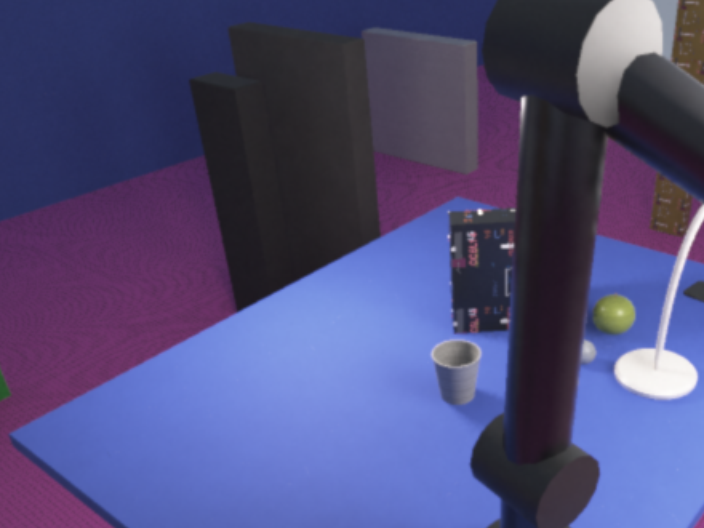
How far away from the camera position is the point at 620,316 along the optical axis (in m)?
1.324

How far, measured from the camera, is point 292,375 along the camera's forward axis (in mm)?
1352

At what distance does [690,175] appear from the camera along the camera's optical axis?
63.6cm

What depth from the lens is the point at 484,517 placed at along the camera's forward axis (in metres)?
1.002

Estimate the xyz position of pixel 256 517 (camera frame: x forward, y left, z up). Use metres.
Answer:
(1.052, 0.132, -0.349)

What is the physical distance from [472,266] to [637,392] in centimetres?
35.9

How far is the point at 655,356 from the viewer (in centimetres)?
121.7

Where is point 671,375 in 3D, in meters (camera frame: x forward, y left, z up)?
(1.211, -0.525, -0.181)

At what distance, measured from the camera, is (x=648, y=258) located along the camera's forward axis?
1.616 metres

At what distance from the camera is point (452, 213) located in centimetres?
136.1

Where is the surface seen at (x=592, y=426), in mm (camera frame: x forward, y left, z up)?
(1145, -372, -250)

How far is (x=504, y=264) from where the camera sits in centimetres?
135.0

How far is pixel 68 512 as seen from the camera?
78.88 inches

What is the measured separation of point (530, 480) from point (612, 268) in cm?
91.1
